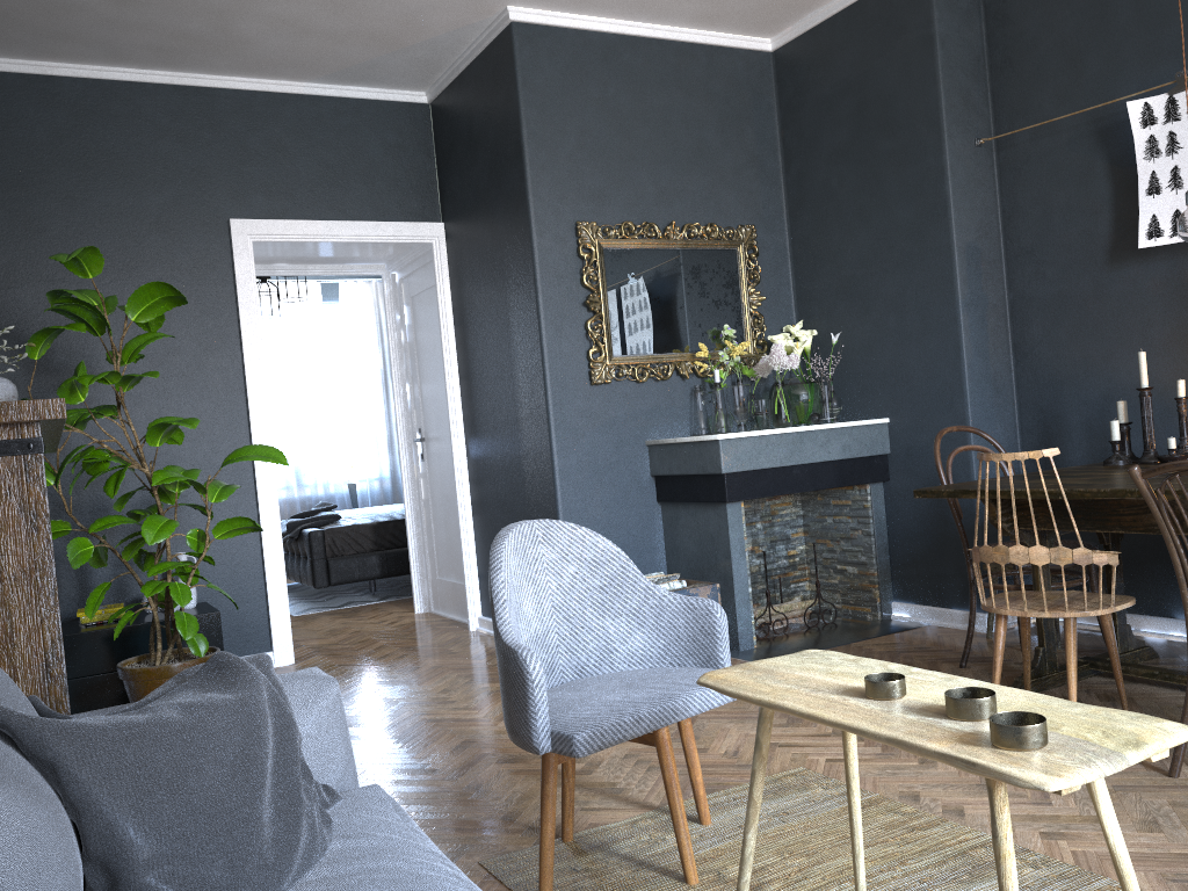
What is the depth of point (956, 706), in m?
1.488
